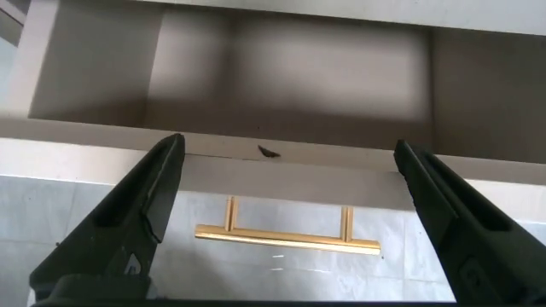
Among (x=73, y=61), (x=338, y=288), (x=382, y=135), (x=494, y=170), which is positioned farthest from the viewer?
(x=338, y=288)

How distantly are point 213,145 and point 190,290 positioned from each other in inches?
22.00

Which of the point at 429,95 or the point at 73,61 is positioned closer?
the point at 73,61

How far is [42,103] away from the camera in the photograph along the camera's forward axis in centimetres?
18.1

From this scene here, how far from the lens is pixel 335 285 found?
0.598m

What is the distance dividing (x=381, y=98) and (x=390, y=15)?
173 mm

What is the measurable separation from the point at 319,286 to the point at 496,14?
0.577m

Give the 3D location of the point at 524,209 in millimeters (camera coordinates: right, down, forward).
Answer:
(124, 28, 136)

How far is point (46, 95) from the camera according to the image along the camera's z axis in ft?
0.603

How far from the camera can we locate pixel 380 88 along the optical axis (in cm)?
32.1

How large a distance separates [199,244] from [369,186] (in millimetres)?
559

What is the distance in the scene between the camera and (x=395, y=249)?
628mm

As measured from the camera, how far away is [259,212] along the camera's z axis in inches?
25.30

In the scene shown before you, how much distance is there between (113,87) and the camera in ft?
0.841

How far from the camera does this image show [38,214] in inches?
25.58

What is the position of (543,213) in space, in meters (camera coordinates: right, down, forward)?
(0.133, 0.030, 0.135)

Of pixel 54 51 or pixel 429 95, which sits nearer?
pixel 54 51

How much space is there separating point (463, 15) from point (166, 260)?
0.653 meters

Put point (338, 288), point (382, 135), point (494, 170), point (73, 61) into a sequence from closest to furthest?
point (494, 170) → point (73, 61) → point (382, 135) → point (338, 288)

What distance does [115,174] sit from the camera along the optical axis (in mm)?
139

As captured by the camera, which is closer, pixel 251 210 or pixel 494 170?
pixel 494 170

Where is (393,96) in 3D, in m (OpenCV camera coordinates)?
(0.141, -0.064, 0.320)

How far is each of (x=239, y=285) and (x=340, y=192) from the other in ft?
1.779
